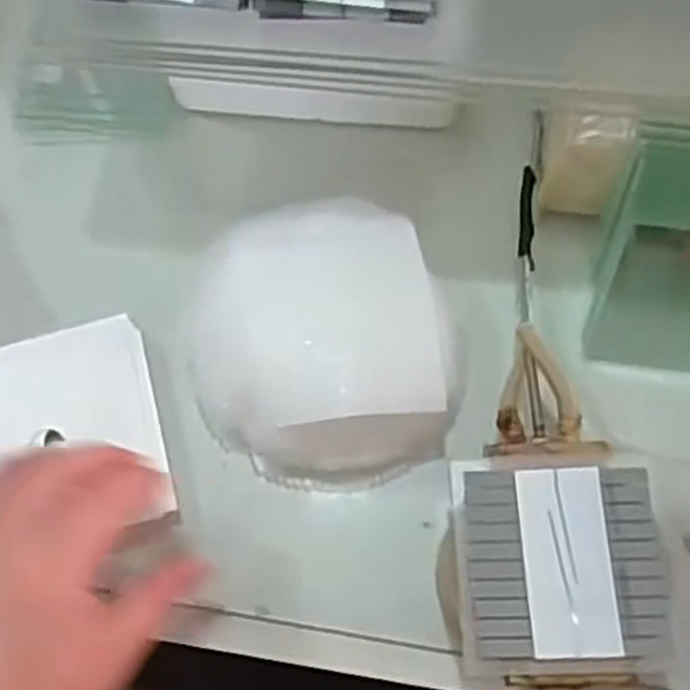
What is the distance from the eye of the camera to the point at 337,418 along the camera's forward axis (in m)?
0.416

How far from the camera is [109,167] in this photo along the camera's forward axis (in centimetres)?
52.1

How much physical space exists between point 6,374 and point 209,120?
194 millimetres

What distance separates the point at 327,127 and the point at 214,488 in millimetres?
226

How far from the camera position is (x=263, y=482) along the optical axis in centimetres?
43.7

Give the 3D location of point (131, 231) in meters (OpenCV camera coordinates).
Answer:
(-0.124, -0.066, 0.505)

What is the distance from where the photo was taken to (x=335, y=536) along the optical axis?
42.6 centimetres

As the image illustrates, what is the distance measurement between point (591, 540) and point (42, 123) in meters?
0.385

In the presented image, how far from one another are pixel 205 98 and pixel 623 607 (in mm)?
356

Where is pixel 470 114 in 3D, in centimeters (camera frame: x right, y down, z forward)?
(7.2, -13.1, 50.3)

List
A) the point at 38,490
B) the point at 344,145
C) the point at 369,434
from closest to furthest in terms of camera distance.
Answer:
the point at 38,490 → the point at 369,434 → the point at 344,145

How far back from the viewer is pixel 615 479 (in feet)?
1.265

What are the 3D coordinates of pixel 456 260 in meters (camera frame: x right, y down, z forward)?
(0.060, -0.046, 0.478)

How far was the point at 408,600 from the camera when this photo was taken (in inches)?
16.12

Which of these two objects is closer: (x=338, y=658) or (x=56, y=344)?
(x=338, y=658)

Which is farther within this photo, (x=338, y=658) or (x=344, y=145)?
(x=344, y=145)

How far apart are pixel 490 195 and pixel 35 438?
27.1 cm

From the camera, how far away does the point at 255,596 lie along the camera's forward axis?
16.20 inches

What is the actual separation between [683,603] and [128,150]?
38.7 centimetres

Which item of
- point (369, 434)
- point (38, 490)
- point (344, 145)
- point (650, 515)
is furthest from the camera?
point (344, 145)

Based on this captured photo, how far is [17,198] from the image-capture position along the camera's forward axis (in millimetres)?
508

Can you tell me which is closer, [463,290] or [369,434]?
[369,434]

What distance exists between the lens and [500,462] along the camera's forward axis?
1.286ft
